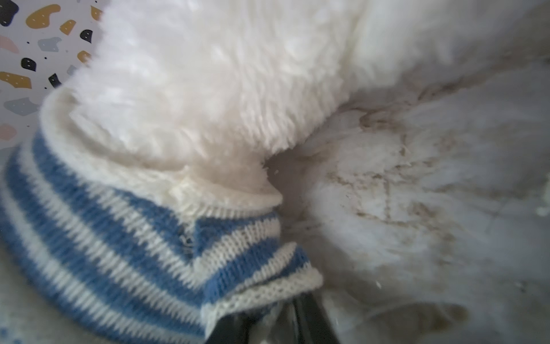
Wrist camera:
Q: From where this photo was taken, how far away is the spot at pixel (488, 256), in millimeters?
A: 68 millimeters
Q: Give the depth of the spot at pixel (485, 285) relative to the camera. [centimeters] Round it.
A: 7 centimeters
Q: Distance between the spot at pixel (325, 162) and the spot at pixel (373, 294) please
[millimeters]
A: 62 millimeters
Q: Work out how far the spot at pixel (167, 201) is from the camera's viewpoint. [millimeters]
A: 63 millimeters
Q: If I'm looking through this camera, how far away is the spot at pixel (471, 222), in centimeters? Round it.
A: 7 centimeters
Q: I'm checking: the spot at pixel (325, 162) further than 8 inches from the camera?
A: no
